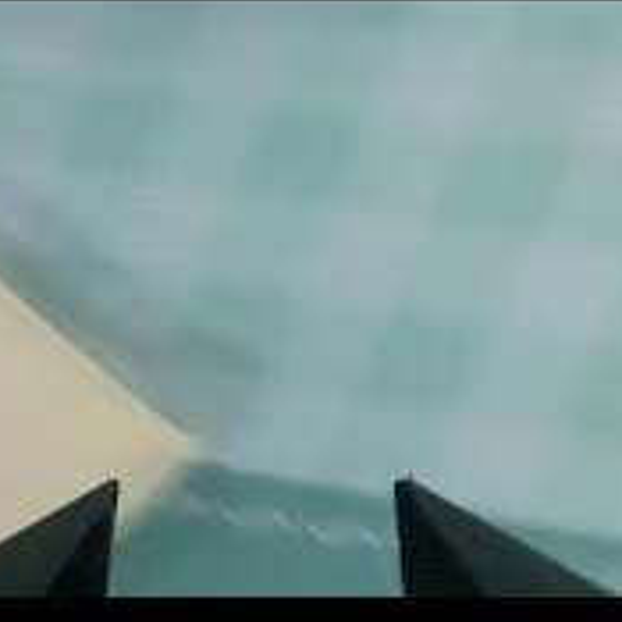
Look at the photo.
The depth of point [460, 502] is 319 millimeters.
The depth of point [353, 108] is 325 millimeters.
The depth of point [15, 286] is 328 millimeters.
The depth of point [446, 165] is 321 millimeters.
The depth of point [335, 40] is 328 millimeters.
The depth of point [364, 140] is 324 millimeters.
